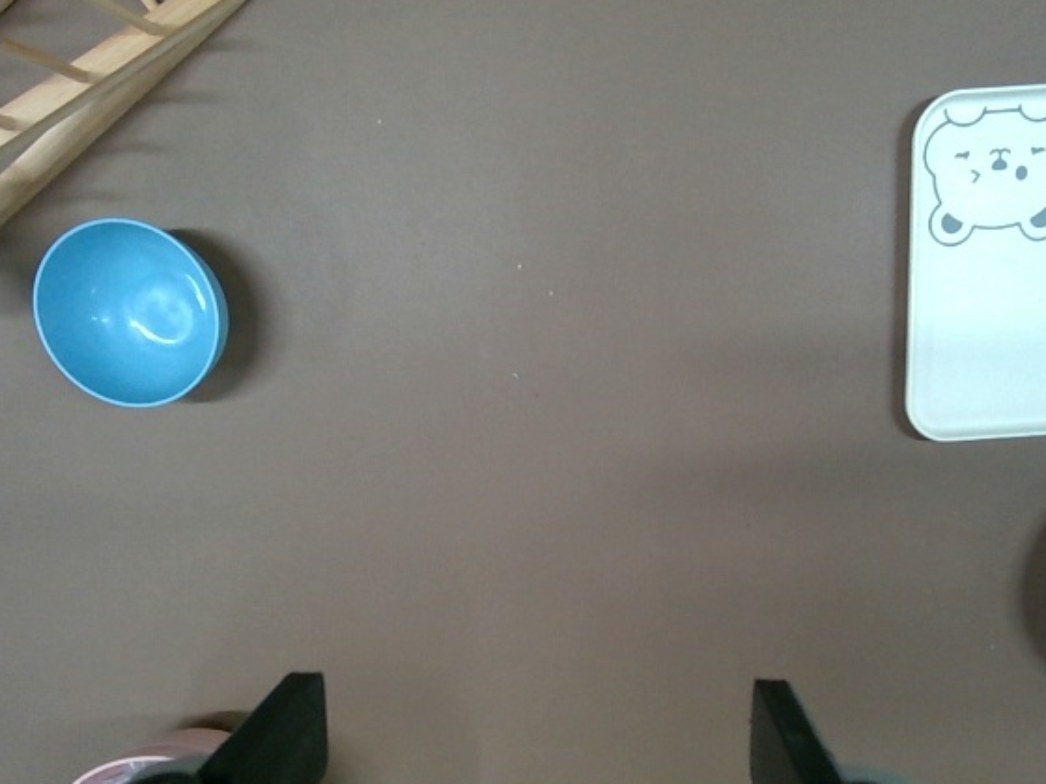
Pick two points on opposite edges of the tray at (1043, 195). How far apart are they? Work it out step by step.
Physical size ≈ 27.0 cm
Opposite edges: (1042, 86), (1042, 434)
Size in the image = 434 − 86 = 348 px
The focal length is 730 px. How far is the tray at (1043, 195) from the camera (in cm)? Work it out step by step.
Depth = focal length × physical size / size in the image = 730 × 27.0 / 348 = 56.6 cm
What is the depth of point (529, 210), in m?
0.56
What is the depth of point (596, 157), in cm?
55.5
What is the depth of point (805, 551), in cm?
61.9
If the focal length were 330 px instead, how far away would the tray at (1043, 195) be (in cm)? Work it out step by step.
Depth = focal length × physical size / size in the image = 330 × 27.0 / 348 = 25.6 cm
